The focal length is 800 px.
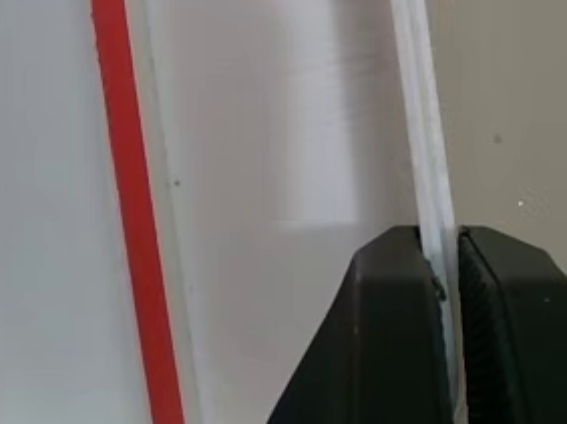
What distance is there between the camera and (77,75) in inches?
4.83

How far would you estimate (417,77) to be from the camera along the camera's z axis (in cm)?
10.0

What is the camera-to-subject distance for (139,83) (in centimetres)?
12.2

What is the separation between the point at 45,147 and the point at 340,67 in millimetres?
46

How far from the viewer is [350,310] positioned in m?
0.073

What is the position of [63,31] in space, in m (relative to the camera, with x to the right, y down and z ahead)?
(-0.032, -0.027, 0.123)

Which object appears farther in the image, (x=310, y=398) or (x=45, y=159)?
(x=45, y=159)

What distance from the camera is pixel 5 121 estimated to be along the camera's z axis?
12.5cm

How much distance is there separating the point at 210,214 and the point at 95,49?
30 millimetres

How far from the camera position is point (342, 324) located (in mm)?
72

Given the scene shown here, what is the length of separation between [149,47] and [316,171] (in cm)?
3.1

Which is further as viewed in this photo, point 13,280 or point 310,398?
point 13,280

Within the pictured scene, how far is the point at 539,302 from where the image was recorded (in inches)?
2.82

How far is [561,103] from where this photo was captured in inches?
4.27

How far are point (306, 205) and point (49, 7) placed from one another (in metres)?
0.049

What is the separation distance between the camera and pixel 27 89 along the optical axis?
12.4cm

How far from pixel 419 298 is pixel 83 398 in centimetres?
7.1

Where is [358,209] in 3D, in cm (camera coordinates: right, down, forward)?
(1.1, 0.0, 11.6)

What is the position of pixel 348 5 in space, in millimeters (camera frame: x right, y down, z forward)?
(10, -31, 117)

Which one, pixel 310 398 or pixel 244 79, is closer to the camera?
pixel 310 398
